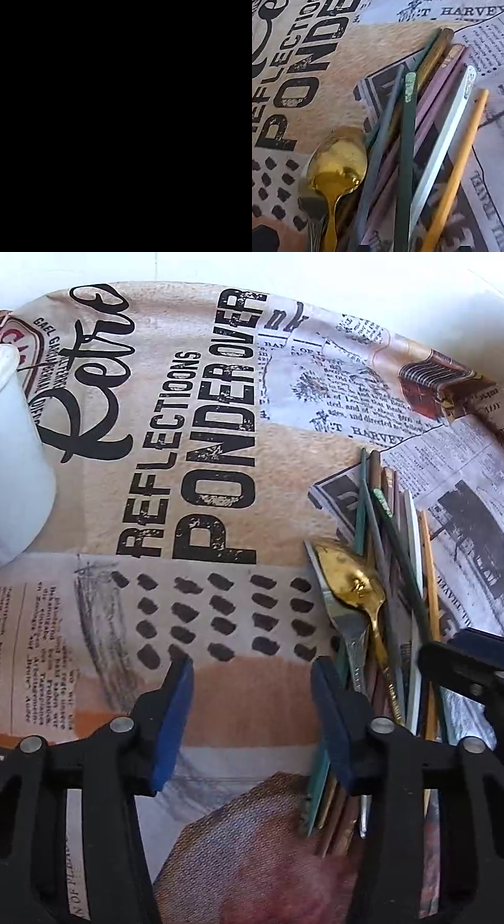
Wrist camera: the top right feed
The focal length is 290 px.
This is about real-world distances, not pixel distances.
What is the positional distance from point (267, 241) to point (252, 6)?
331 mm

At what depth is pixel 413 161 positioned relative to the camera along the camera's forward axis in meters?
0.15

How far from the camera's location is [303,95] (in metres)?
0.21

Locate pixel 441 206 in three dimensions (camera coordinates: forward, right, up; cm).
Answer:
(12.9, 2.9, -3.7)

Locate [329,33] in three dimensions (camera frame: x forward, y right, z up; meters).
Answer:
(0.235, -0.041, 0.079)

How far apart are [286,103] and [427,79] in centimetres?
10.6

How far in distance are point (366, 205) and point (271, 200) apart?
7.4cm

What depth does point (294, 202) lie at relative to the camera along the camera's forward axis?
0.17 metres

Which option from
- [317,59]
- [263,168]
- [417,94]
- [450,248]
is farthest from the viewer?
[317,59]

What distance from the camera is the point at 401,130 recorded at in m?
0.15

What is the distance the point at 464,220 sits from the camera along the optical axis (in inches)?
4.91

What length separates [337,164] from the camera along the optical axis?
14.9 cm

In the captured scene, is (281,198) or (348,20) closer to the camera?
(281,198)

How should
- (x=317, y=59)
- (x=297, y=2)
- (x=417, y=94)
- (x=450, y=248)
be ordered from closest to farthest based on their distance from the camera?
(x=450, y=248) → (x=417, y=94) → (x=317, y=59) → (x=297, y=2)

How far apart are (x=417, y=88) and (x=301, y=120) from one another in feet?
0.27

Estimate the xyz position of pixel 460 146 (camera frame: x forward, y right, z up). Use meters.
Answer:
(0.143, 0.042, -0.010)

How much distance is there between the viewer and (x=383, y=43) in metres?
0.20

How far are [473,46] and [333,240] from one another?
140 millimetres

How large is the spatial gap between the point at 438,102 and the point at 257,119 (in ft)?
0.47

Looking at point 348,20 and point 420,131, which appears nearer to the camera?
point 420,131

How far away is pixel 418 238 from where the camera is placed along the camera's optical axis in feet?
0.42

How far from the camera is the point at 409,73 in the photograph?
0.17 m

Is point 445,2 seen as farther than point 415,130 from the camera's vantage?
Yes
